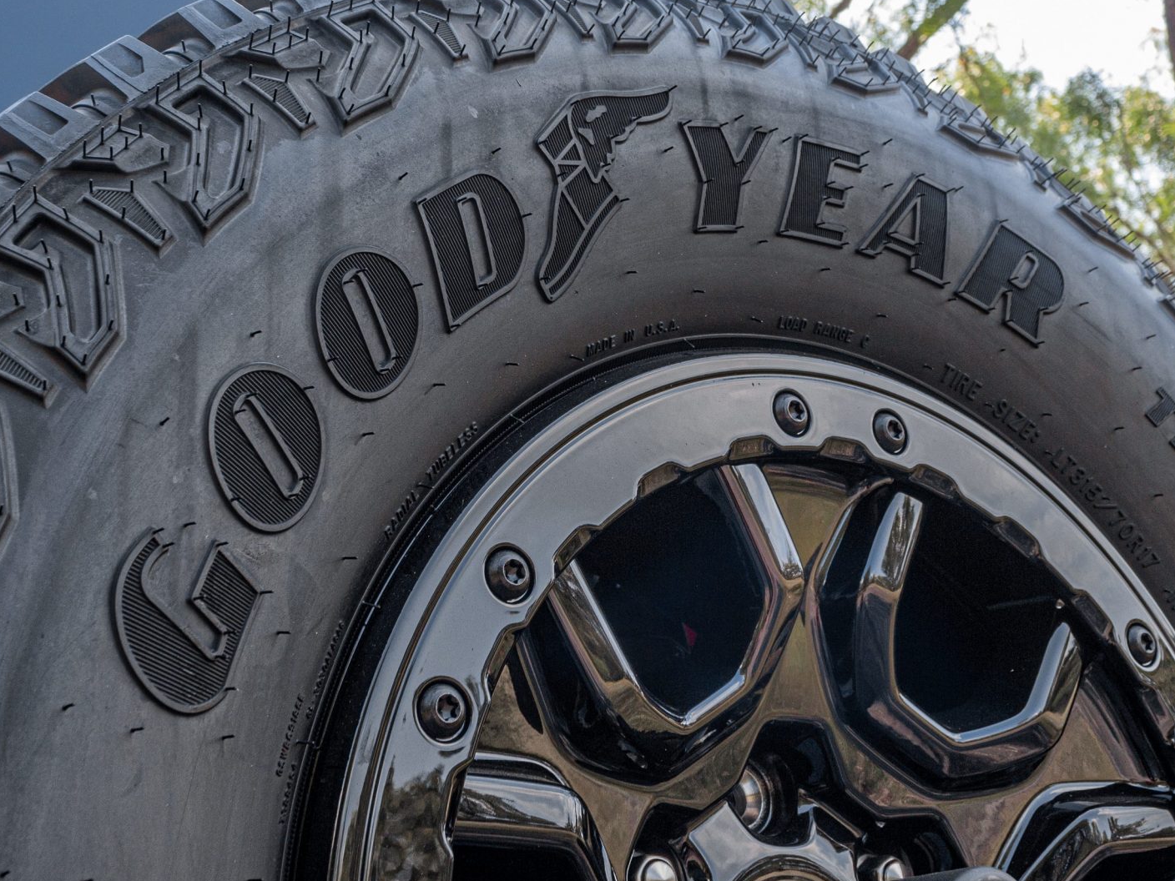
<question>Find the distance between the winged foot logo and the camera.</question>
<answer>approximately 933 mm</answer>
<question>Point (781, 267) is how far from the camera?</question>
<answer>approximately 1015 mm</answer>
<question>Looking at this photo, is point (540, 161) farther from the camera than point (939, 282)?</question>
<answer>no</answer>
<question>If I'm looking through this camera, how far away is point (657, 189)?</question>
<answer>approximately 962 mm</answer>
